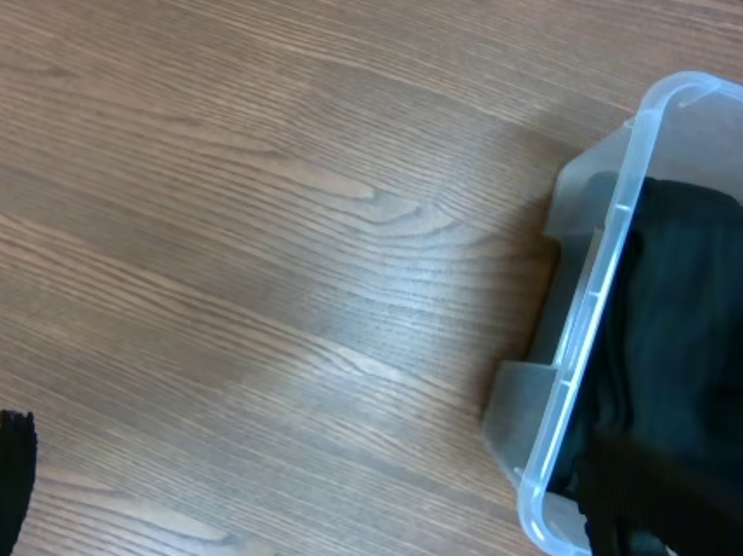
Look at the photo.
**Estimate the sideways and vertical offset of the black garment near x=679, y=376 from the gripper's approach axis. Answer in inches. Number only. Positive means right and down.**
+8, +5

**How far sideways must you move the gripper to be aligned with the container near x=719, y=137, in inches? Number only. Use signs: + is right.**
+10

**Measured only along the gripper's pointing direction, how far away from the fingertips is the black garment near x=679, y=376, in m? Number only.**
0.18

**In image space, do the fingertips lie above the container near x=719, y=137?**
no

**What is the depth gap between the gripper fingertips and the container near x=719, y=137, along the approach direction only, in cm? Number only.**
27

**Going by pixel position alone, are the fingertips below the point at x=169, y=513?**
no

